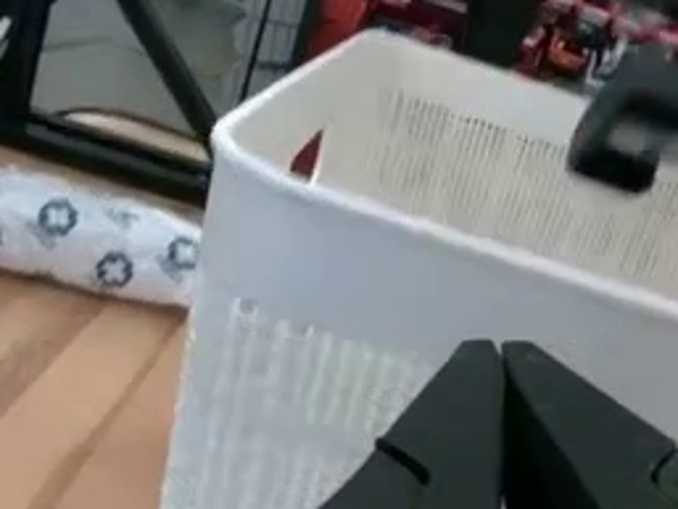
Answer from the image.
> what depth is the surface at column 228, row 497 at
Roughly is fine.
18 cm
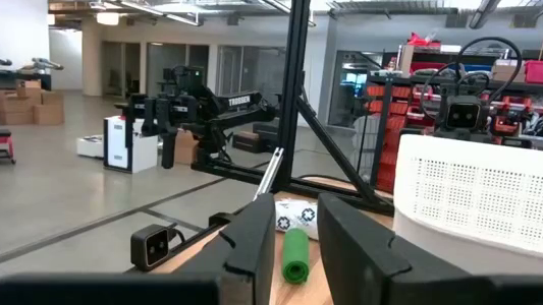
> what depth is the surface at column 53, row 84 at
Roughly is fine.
513 cm
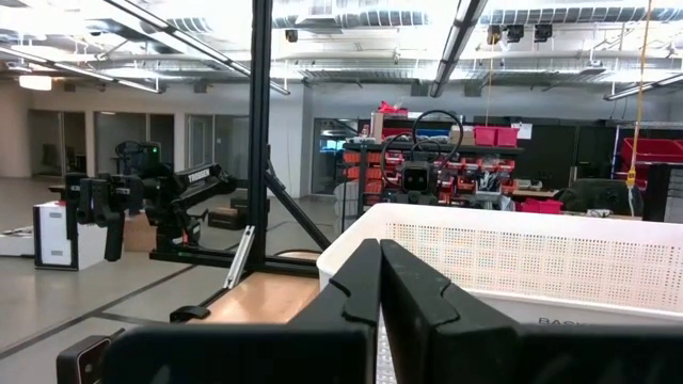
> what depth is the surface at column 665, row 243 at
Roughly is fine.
39 cm
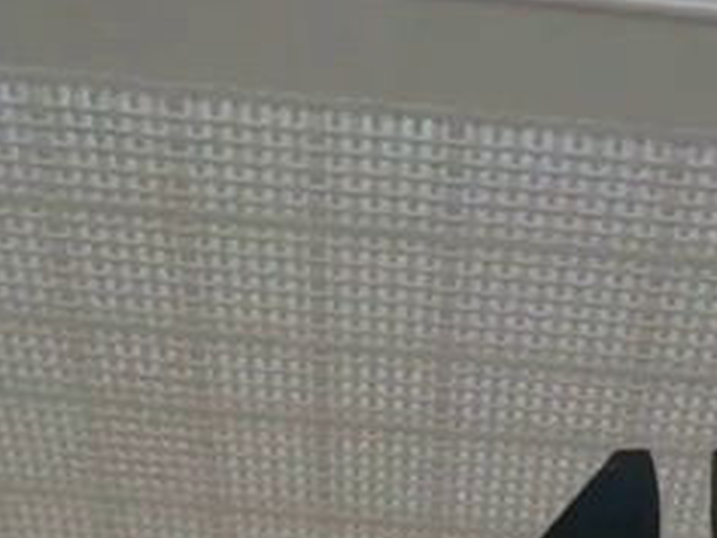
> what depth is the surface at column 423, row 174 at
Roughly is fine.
16 cm
